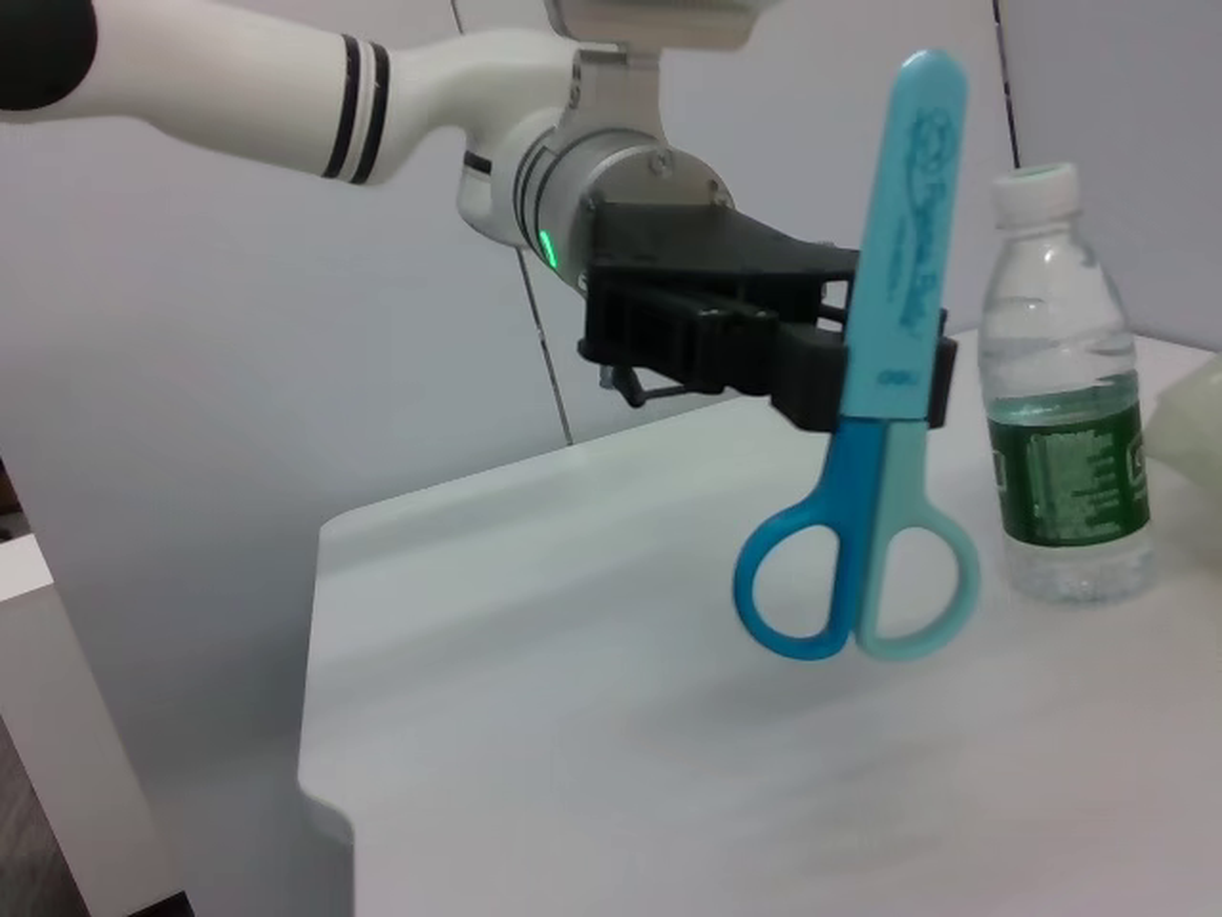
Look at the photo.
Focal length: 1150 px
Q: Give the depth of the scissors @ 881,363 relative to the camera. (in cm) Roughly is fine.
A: 31 cm.
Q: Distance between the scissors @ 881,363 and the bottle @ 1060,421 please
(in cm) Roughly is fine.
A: Looks like 19 cm.
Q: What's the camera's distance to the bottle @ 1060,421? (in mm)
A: Approximately 463 mm.
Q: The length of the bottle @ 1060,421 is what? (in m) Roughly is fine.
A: 0.18 m, roughly.
